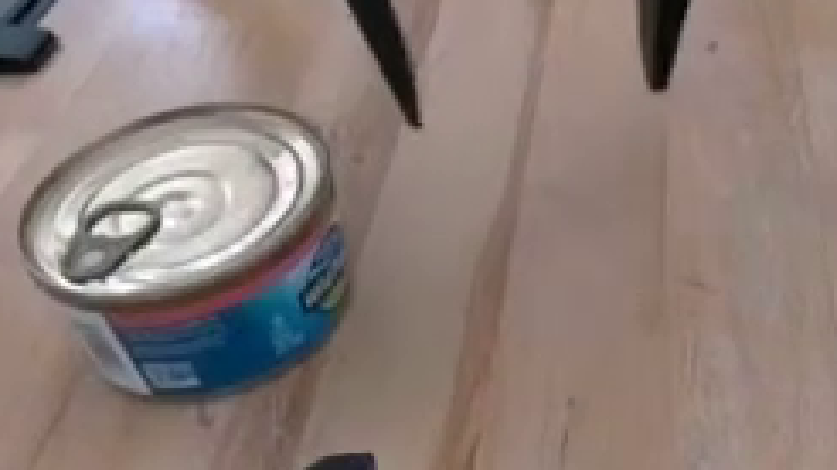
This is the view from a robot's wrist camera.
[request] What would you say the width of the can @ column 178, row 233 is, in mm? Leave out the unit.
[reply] 76
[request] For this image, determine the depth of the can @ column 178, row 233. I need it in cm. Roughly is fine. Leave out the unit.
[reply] 29
